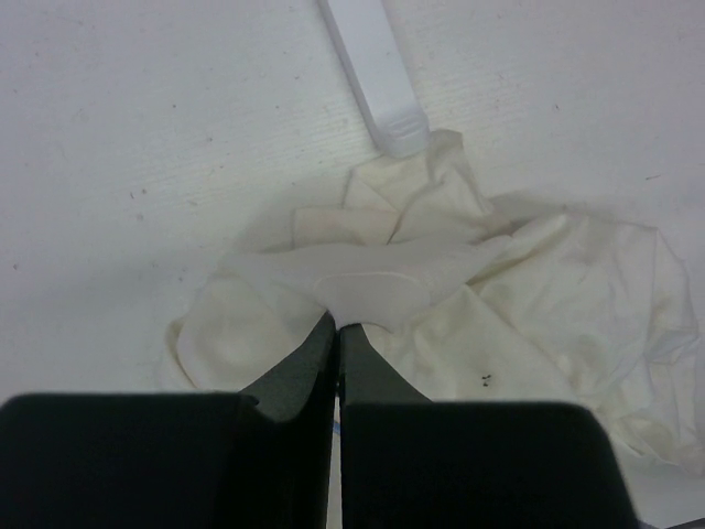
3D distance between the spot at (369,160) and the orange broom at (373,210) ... not found
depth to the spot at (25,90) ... 25.1 cm
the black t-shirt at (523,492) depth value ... not in this picture
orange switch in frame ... false
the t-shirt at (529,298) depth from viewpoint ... 24.0 cm
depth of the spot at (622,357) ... 25.1 cm
